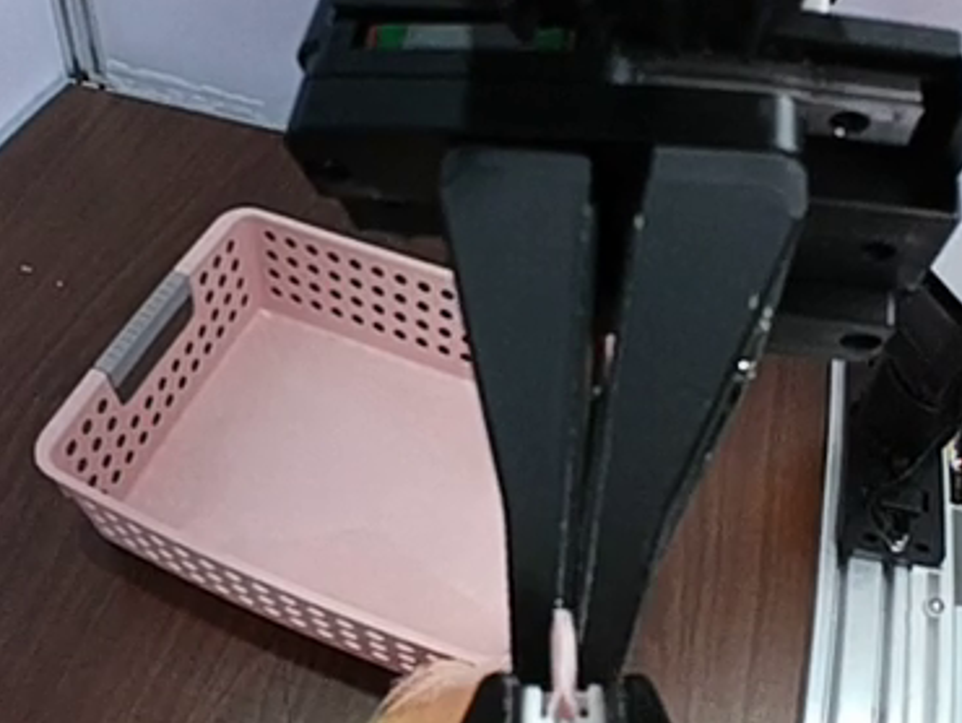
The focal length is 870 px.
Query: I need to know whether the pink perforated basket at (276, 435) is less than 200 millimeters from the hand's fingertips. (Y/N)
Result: N
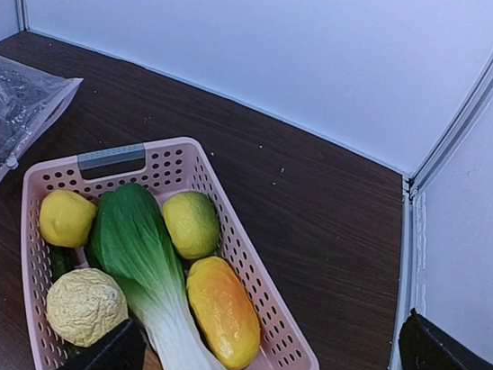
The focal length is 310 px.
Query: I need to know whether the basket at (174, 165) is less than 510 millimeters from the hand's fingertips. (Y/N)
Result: Y
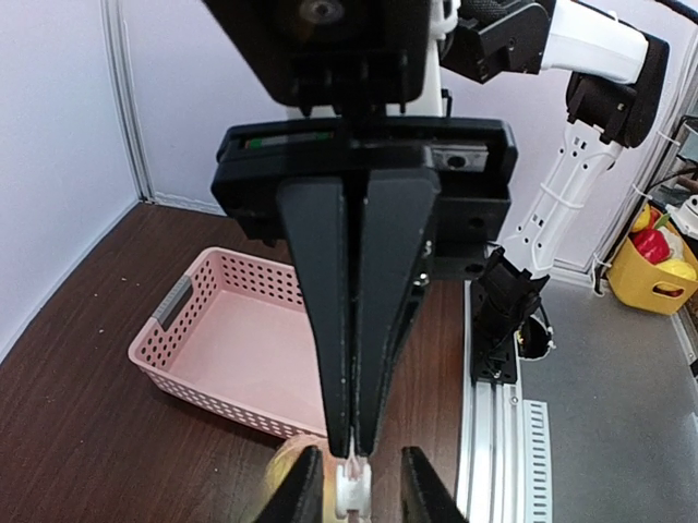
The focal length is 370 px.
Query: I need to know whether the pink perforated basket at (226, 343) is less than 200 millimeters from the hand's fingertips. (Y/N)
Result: N
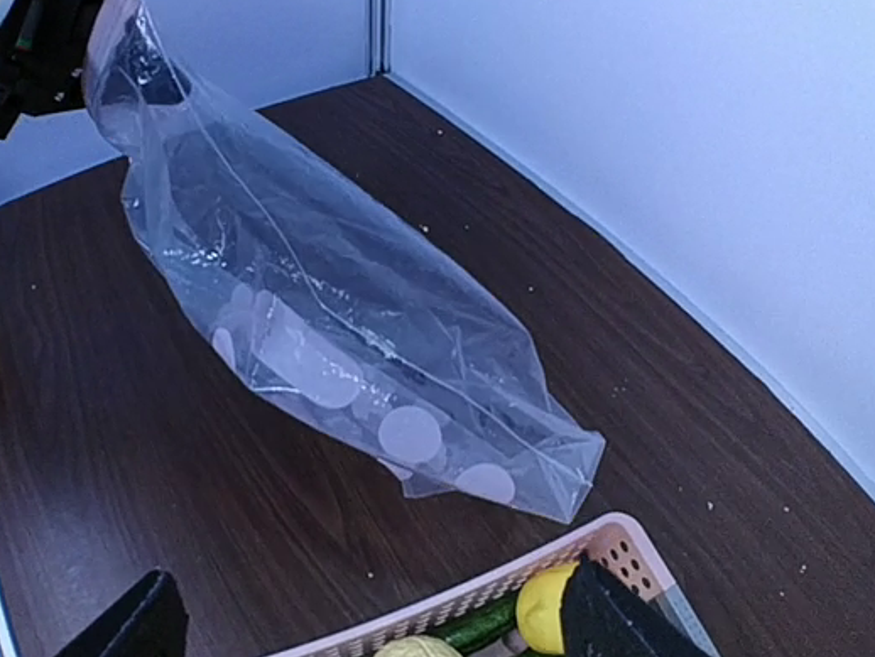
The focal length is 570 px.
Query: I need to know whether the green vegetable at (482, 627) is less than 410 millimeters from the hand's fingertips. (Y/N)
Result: Y
